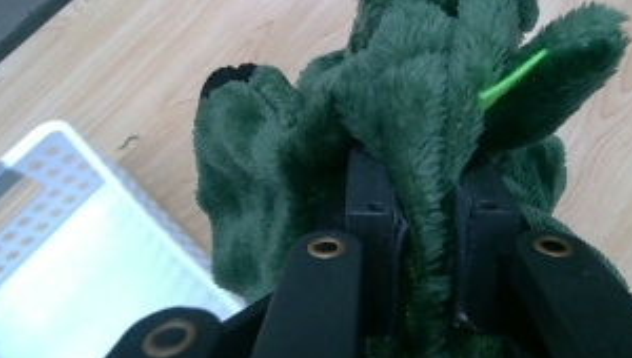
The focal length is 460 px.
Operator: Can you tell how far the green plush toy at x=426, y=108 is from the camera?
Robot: I'd estimate 8.1 centimeters.
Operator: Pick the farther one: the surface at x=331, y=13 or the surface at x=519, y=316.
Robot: Farther: the surface at x=331, y=13
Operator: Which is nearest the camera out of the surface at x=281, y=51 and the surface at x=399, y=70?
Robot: The surface at x=399, y=70, it seems.
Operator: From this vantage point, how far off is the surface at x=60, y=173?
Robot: Maybe 35.6 centimeters.
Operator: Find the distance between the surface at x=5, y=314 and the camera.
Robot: Its depth is about 37.8 centimeters.
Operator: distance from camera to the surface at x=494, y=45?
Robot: Somewhere near 8.1 centimeters.
